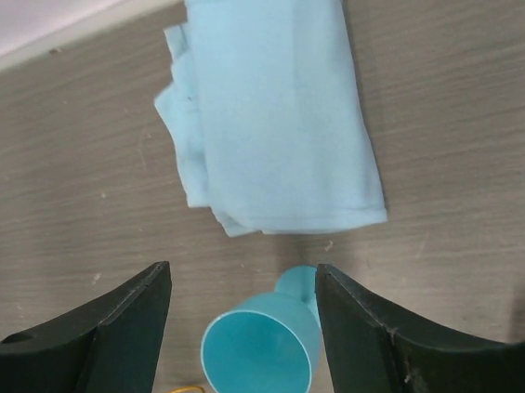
does the light blue cloth at pixel [258, 109] fall within 400 mm of gripper tips
Write 1 for yes and 0 for no.

1

